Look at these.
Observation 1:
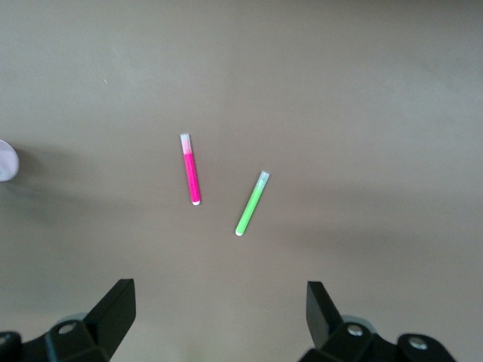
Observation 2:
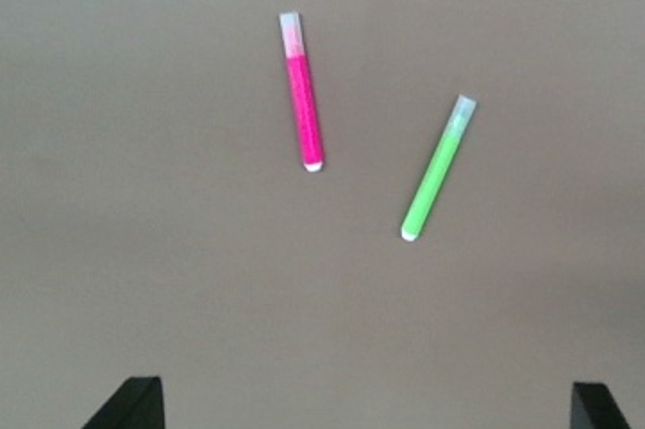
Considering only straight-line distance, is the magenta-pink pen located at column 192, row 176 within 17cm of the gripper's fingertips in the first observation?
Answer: No
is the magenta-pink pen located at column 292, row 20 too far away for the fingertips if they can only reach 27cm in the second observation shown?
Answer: Yes
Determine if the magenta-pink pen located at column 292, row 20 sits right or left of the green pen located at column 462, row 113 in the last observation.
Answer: left
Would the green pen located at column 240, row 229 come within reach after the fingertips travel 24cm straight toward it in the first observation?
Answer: No
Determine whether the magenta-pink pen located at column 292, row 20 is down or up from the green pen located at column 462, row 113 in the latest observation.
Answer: up
